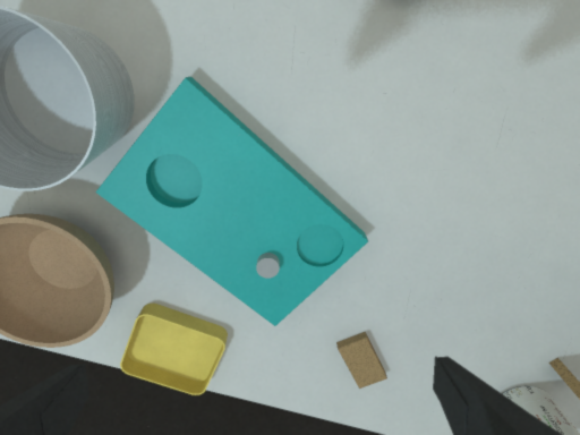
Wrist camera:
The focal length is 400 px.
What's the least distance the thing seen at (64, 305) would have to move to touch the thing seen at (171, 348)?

Approx. 0.034 m

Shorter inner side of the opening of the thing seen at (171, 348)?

Approx. 0.078 m

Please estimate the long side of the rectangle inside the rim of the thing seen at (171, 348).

Approx. 0.090 m

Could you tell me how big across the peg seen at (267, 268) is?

Approx. 0.021 m

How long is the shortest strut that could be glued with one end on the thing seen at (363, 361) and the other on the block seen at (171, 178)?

Approx. 0.071 m

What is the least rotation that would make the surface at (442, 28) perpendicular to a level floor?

Approx. 90 deg

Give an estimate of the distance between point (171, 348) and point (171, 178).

Approx. 0.193 m

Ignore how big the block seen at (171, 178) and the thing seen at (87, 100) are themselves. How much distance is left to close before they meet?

Approx. 0.012 m

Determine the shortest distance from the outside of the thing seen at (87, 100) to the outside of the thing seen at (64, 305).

Approx. 0.037 m

